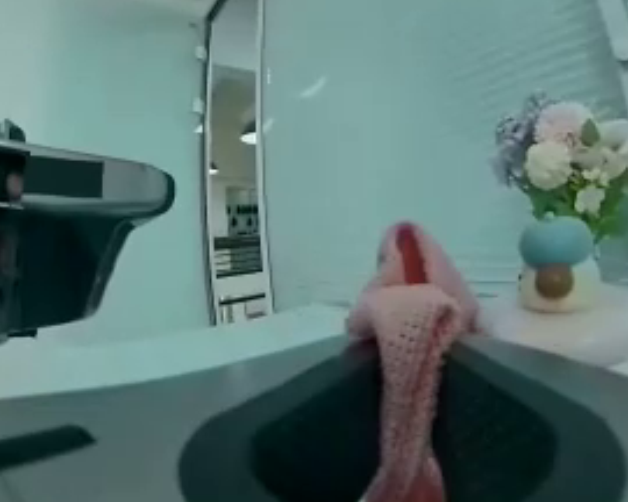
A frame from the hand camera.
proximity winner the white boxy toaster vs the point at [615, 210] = White boxy toaster not found.
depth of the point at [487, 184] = 0.504 m.
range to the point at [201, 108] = 1.938 m.
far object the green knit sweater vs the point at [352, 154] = No green knit sweater in this image.
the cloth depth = 0.080 m.
